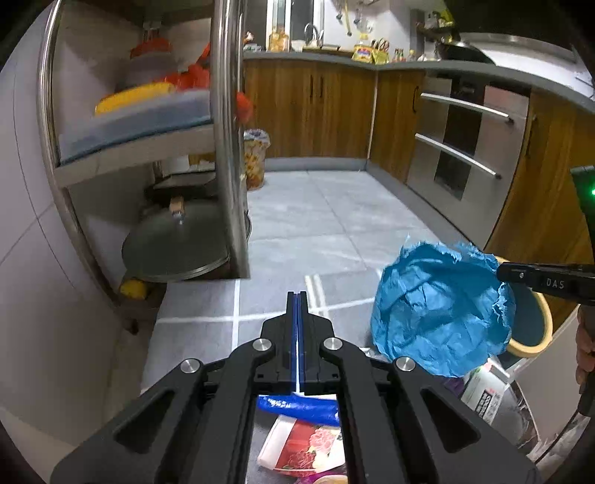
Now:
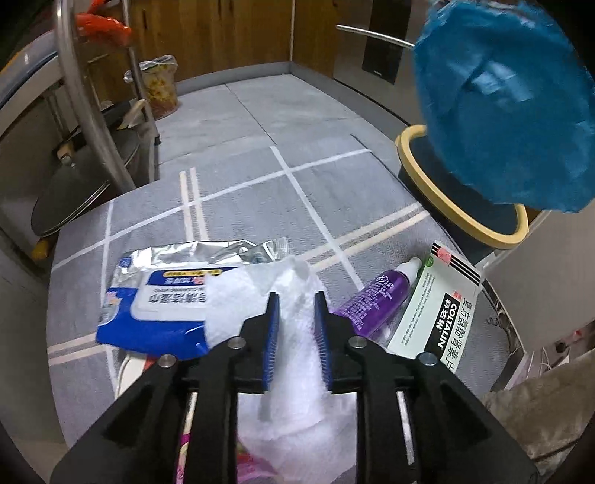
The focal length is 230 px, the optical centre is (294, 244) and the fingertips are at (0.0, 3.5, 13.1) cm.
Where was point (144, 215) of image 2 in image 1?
[276, 306]
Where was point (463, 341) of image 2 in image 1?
[491, 419]
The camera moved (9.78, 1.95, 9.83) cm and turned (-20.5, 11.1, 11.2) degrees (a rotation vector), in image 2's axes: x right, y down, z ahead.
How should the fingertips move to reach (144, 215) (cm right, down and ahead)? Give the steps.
Same point in image 1: (276, 306)
Lens distortion: too large to triangulate
Depth ≈ 23.5 cm
Right of the camera ≈ -18.3 cm
Down from the camera ≈ -3.5 cm
Offset = (right, down, depth) − fingertips = (-18.3, -3.5, 23.5) − (0.0, 3.5, 13.1) = (-18.3, -7.0, 10.4) cm
Would the fingertips close on that exact spot? no
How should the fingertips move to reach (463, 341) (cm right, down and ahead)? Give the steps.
Same point in image 1: (491, 419)
Lens distortion: too large to triangulate
Depth ≈ 14.7 cm
Right of the camera ≈ 14.8 cm
Down from the camera ≈ 8.6 cm
Offset = (right, down, depth) − fingertips = (14.8, 8.6, 14.7) − (0.0, 3.5, 13.1) = (14.8, 5.1, 1.6) cm
Would the fingertips close on that exact spot? no
